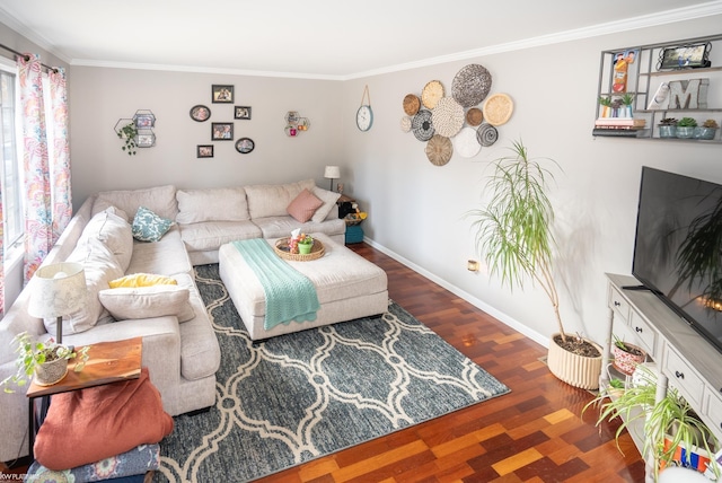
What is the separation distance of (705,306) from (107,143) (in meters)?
6.11

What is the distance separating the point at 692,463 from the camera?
7.09ft

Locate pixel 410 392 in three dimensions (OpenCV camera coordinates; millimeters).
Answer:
(332, 1018, 3213)

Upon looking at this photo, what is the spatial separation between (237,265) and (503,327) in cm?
248

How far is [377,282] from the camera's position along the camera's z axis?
4.21 meters

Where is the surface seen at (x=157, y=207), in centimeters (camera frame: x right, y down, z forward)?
(-248, -42, 580)

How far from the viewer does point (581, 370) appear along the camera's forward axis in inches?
127

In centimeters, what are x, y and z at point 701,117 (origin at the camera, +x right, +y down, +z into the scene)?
(190, -69, 266)

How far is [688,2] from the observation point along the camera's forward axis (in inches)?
101

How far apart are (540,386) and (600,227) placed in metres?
1.18

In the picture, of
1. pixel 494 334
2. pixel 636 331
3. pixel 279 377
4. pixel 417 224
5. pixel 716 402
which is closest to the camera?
pixel 716 402

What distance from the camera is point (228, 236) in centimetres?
561

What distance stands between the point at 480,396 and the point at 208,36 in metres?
3.39

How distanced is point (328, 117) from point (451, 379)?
4.70 metres

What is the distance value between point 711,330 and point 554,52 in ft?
7.64

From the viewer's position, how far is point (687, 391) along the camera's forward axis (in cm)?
202

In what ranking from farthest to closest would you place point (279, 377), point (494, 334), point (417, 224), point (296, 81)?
1. point (296, 81)
2. point (417, 224)
3. point (494, 334)
4. point (279, 377)

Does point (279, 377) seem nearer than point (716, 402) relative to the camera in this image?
No

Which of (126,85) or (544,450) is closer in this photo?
(544,450)

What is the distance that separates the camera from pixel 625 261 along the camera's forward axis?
3150mm

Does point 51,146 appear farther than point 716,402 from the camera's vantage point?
Yes

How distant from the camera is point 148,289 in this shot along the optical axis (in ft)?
9.48

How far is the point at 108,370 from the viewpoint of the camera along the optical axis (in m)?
2.19
